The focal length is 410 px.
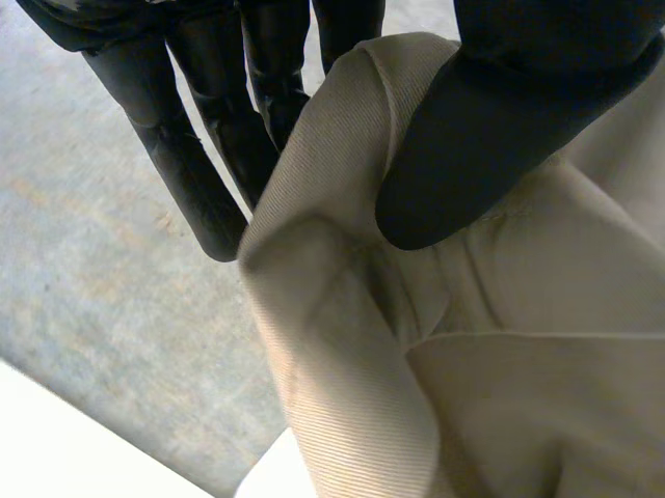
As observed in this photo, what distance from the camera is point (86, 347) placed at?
65.4 centimetres

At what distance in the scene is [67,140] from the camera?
618 mm

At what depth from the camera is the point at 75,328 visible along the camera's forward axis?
0.65m

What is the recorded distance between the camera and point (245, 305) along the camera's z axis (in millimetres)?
721

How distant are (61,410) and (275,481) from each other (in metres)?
0.36

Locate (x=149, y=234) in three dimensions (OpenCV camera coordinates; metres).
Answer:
(-0.301, -0.029, 0.664)

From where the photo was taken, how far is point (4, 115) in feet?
1.94

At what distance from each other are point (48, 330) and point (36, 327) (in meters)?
0.02

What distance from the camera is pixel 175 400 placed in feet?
2.31

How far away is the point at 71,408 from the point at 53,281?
0.20m

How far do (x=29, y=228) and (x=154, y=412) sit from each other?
1.172 ft

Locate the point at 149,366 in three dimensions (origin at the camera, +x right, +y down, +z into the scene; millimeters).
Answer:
(-312, 194, 686)

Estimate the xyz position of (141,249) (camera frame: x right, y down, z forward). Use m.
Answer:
(-0.313, -0.005, 0.663)

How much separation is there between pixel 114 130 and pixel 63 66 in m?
0.11

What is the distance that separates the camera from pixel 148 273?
67.0 centimetres

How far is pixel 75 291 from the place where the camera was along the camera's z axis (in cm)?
64.1

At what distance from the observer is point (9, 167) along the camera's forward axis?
0.60 meters

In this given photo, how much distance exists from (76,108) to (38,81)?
5.9 cm
